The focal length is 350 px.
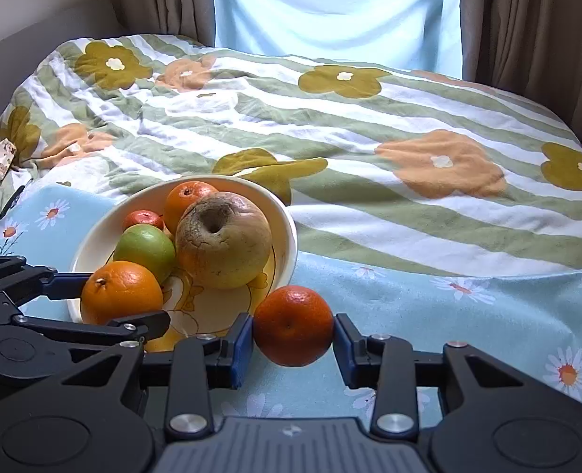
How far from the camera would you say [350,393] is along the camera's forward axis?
216 millimetres

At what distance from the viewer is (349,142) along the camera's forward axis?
76.2 cm

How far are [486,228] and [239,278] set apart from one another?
0.483 metres

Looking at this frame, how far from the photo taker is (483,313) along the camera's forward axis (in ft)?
0.812

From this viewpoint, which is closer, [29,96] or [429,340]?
[429,340]

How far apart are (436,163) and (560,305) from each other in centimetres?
49.5

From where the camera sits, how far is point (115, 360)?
0.082m

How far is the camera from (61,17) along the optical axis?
1069 millimetres

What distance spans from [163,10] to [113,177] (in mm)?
1076

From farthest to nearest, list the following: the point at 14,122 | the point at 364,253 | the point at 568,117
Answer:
the point at 568,117 → the point at 14,122 → the point at 364,253

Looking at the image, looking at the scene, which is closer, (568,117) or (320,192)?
(320,192)

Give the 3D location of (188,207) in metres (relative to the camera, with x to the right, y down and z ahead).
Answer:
(-0.078, -0.022, 0.260)

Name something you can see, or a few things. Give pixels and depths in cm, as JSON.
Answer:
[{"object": "tangerine", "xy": [294, 325], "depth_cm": 12.8}]

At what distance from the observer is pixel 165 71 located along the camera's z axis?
1184mm

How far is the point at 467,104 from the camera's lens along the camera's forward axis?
86.5cm

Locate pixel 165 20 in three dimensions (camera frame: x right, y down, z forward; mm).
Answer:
(-586, -1011, 1345)

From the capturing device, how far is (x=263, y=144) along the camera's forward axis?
0.789 metres

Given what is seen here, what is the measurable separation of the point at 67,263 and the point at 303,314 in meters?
0.304
